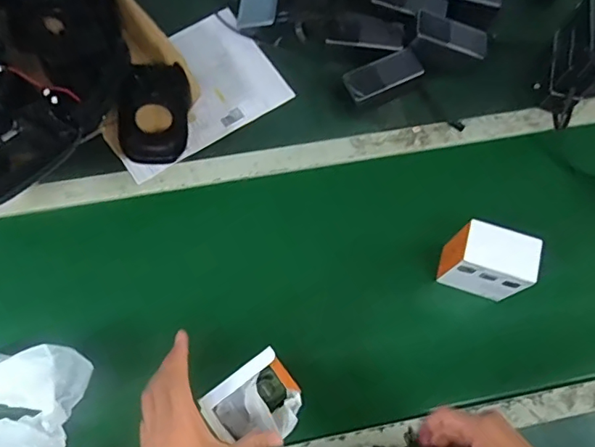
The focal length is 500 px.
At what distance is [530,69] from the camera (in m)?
0.851

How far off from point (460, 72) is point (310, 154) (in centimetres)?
28.5

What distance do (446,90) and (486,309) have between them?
409 millimetres

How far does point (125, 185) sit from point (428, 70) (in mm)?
519

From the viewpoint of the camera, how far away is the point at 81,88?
69.6 cm

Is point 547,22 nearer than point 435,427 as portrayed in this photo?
No

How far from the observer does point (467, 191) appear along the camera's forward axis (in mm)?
869

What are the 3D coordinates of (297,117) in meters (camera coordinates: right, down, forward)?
(-0.001, -0.174, 0.837)

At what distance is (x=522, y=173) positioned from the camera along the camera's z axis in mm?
827

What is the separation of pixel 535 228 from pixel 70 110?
0.741 m

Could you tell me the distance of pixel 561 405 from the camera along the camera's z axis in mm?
689

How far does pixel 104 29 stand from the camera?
71.5cm

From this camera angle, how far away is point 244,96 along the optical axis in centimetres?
84.2

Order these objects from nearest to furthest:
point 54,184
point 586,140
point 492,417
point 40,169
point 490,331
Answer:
point 492,417, point 40,169, point 54,184, point 586,140, point 490,331

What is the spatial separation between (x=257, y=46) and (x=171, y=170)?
26.0cm

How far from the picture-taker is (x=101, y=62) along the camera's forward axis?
701 millimetres

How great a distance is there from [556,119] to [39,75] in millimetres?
791

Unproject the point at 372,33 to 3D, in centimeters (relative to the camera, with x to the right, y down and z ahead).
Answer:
(12.3, -31.0, 83.9)

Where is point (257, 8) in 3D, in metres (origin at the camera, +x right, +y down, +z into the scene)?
(-0.067, -0.359, 0.858)

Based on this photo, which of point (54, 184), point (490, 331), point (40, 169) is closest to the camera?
point (40, 169)

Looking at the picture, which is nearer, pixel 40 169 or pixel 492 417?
pixel 492 417

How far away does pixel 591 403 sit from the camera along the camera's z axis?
2.268 feet

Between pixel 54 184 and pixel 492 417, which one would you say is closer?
pixel 492 417
